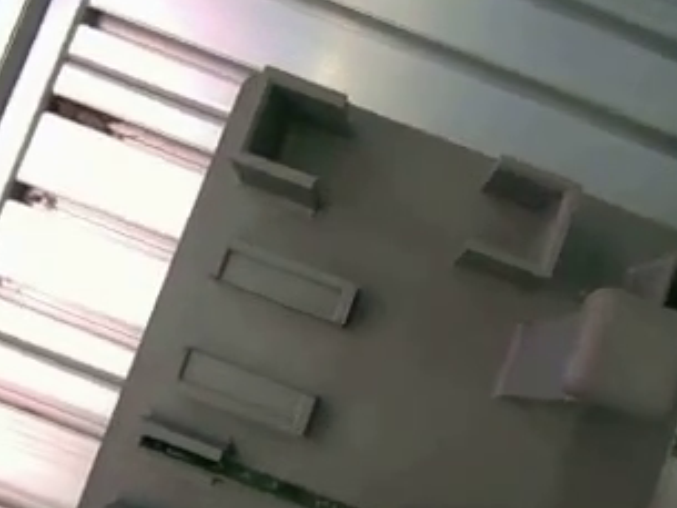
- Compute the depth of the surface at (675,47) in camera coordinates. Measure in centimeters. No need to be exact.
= 38
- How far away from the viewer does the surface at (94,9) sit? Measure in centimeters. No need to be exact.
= 39
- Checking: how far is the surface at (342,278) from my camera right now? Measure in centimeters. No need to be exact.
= 36
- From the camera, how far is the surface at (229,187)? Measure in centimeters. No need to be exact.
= 37
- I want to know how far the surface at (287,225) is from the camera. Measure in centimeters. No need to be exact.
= 36
